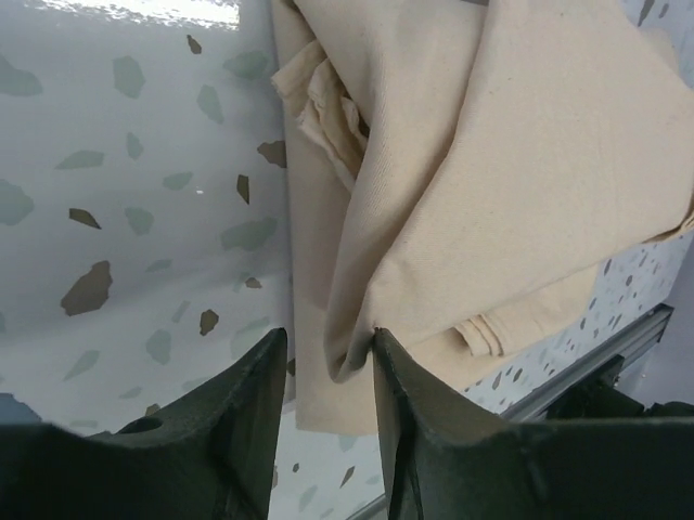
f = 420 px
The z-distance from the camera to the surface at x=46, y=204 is 5 inches.
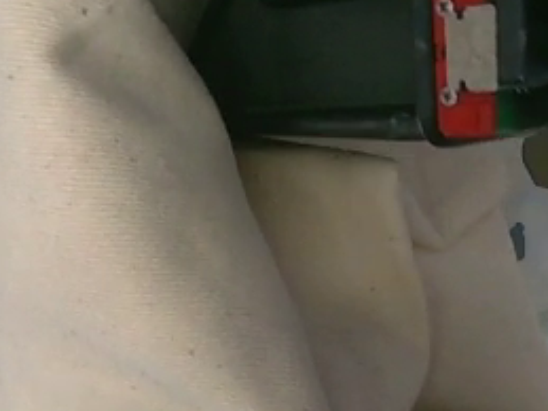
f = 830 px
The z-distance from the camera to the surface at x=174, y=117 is 6 inches.
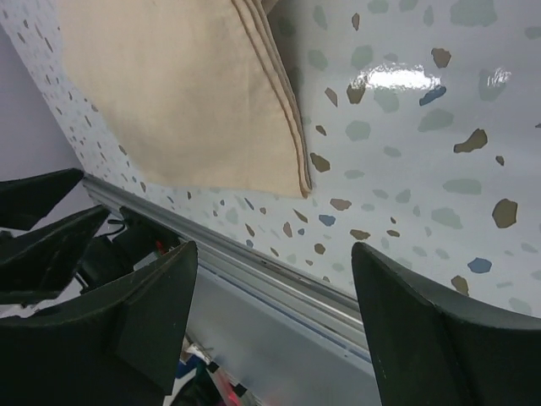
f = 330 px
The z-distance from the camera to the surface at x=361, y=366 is 15 inches.
